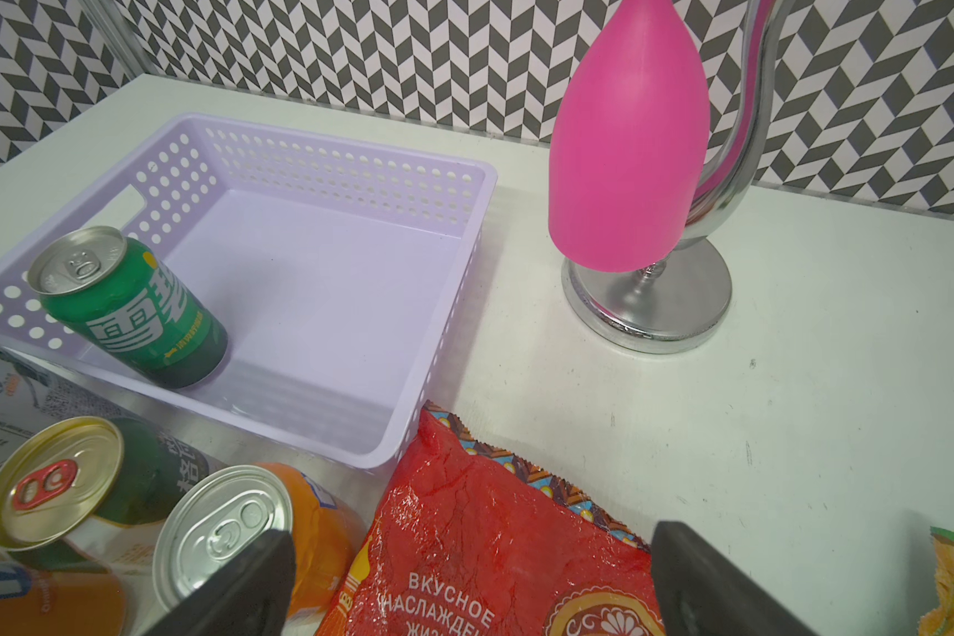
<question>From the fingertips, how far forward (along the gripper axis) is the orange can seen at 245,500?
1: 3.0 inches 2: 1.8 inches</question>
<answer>2</answer>
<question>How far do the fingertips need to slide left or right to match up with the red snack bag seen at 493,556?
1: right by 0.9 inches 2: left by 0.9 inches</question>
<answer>1</answer>
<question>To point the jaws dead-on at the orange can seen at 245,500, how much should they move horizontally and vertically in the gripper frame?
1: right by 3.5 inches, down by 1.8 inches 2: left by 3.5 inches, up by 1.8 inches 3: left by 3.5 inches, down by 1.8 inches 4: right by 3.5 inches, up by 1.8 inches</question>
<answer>3</answer>
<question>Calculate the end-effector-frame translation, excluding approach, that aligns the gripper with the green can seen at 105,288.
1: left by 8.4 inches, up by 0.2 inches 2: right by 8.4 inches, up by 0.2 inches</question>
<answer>1</answer>
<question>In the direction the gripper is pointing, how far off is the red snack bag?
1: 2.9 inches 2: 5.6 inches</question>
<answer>1</answer>
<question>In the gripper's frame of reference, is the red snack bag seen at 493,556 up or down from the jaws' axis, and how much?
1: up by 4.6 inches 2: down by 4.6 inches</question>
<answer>2</answer>
